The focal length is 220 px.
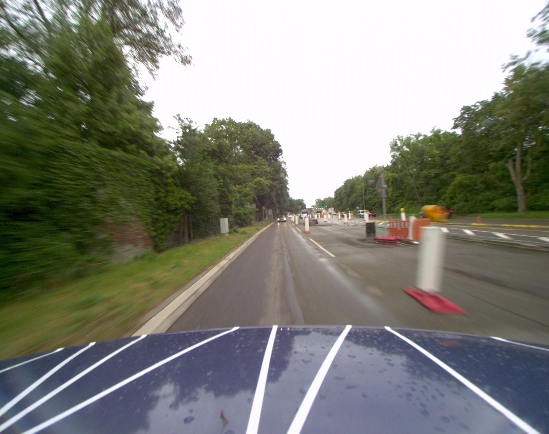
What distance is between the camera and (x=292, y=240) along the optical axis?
46.1 feet

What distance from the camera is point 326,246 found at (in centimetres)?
1107

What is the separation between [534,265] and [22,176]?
1290cm

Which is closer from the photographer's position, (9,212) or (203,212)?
(9,212)

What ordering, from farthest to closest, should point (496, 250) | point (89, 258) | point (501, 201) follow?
point (501, 201), point (496, 250), point (89, 258)

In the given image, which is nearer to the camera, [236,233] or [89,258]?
[89,258]

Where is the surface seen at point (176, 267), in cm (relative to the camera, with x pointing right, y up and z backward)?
(-284, -146, -636)

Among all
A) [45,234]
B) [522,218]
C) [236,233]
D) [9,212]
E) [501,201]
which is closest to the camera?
[9,212]

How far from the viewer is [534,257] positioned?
706cm

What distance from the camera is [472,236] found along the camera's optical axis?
1184 cm

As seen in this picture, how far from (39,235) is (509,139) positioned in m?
40.6

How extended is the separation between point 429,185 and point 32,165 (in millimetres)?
45314

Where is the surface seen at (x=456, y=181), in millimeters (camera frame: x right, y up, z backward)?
(23998, 4670, -28711)

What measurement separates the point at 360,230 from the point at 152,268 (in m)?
16.6

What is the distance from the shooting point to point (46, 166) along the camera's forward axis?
6.49 m

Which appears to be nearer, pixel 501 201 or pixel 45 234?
pixel 45 234

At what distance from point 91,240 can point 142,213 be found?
82.2 inches

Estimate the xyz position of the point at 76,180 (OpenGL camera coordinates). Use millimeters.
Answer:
(-6199, 1128, -6878)

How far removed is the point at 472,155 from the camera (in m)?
30.0

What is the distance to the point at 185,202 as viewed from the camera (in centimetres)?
1147

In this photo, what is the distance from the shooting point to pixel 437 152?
33.6 m

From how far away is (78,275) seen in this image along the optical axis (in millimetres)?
5794

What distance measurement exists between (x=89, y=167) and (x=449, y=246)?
46.8 ft
